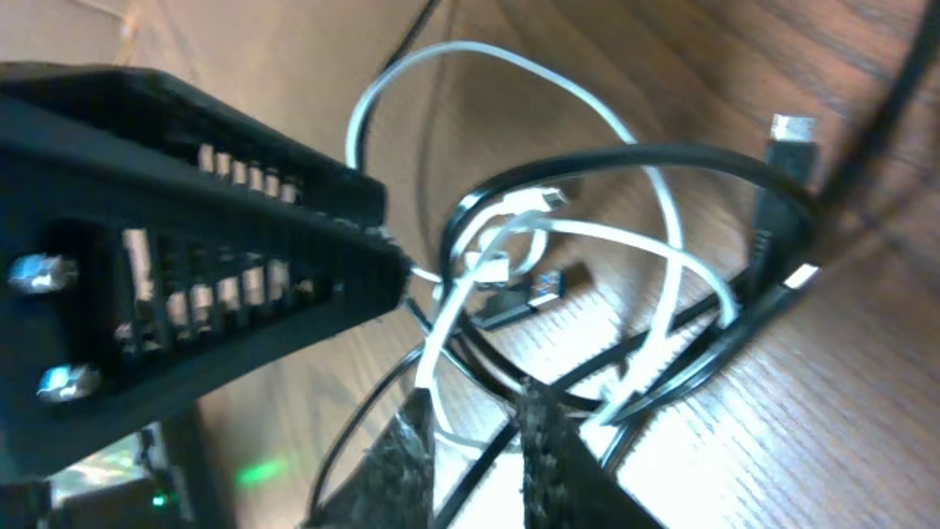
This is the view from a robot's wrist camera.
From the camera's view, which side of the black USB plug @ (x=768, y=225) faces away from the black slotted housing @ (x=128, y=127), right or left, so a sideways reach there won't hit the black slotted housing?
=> right
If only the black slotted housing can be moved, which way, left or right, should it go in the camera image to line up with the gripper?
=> right
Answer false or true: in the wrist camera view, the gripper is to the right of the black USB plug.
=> false
